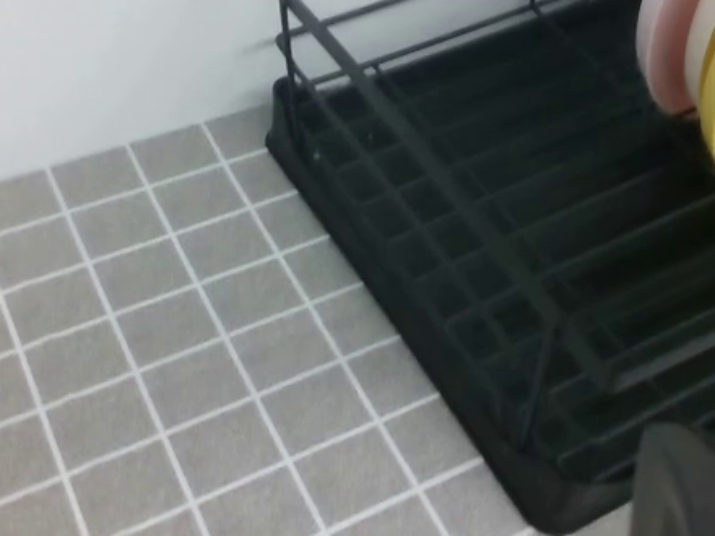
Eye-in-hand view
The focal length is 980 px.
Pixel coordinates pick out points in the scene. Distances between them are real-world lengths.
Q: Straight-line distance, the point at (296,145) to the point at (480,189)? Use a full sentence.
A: In the real scene, the point at (296,145) and the point at (480,189) are separated by 11.4 cm, point to point.
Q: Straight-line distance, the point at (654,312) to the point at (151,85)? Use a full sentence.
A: In the real scene, the point at (654,312) and the point at (151,85) are separated by 31.6 cm, point to point.
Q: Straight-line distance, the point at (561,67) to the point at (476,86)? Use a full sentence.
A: In the real scene, the point at (561,67) and the point at (476,86) are separated by 6.1 cm, point to point.
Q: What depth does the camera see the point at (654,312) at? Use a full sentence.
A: As far as I can tell, the point at (654,312) is 54.3 cm from the camera.
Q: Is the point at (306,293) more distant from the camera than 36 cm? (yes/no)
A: yes
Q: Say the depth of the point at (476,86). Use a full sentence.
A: The point at (476,86) lies at roughly 64.8 cm from the camera.
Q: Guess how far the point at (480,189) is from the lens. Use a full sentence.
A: The camera depth at the point at (480,189) is 59.1 cm.
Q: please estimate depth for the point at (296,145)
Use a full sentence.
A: The distance between the lens and the point at (296,145) is 58.6 cm.
